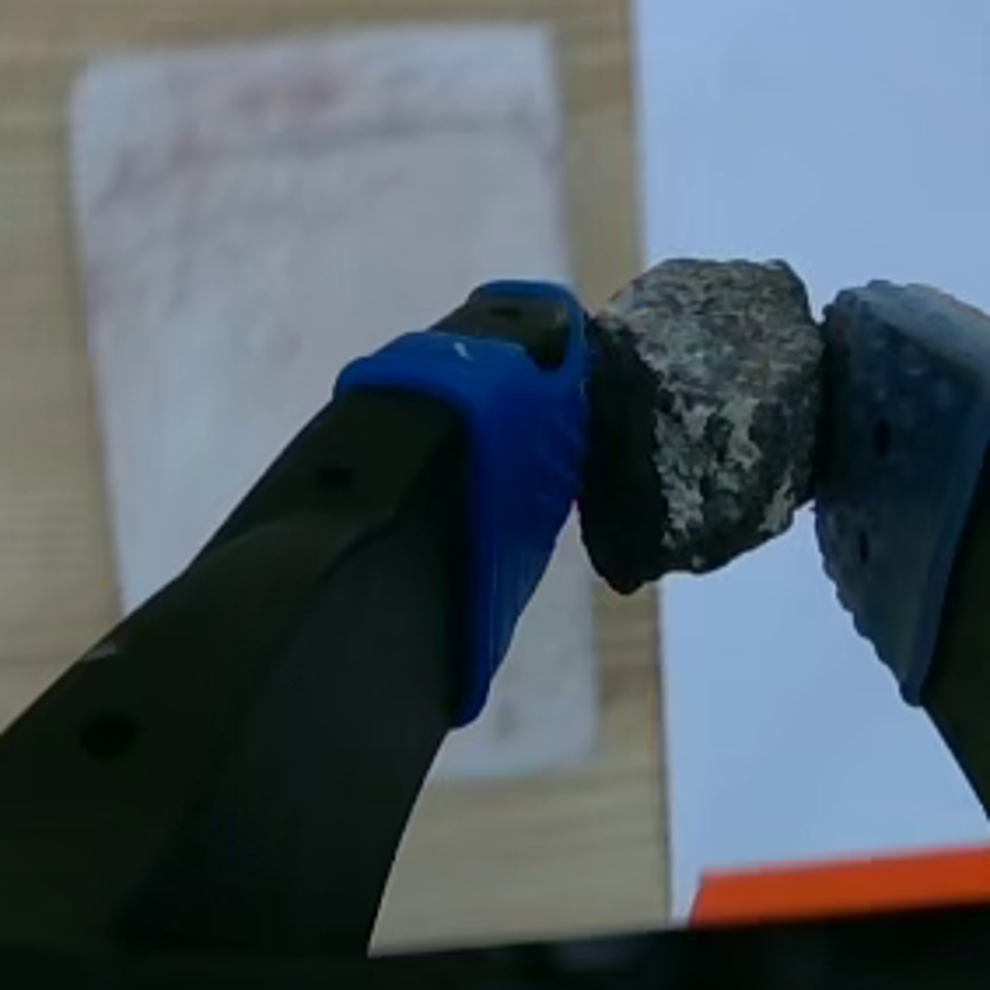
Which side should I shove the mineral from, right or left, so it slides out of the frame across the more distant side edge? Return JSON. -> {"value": "right"}
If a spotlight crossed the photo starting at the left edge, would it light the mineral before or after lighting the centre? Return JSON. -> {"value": "after"}
